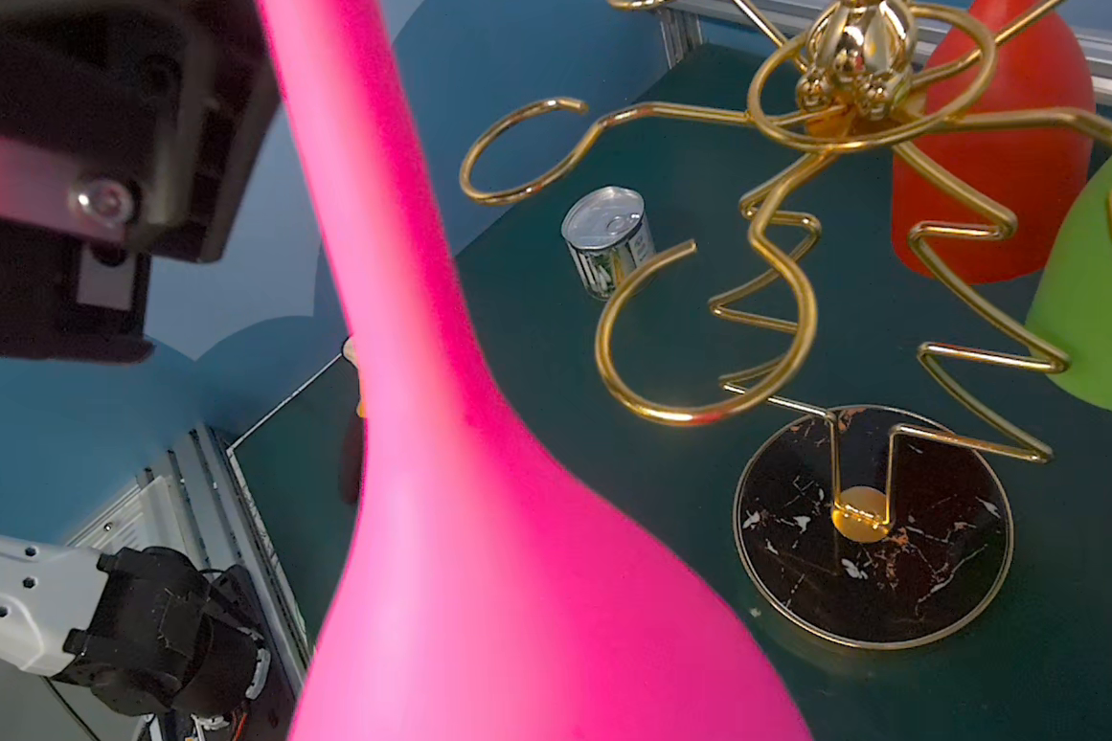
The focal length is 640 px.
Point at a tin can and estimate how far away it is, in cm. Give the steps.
Position in the image: (605, 221)
Endpoints: (592, 192), (627, 276)
Size in the image = √((627 - 592)² + (276 - 192)²) = 91 px
True size ≈ 8.2 cm
Depth = focal length · true size / size in the image = 640 · 8.2 / 91 = 57.7 cm
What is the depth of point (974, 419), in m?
0.424
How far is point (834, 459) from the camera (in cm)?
41.7
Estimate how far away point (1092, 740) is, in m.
0.320
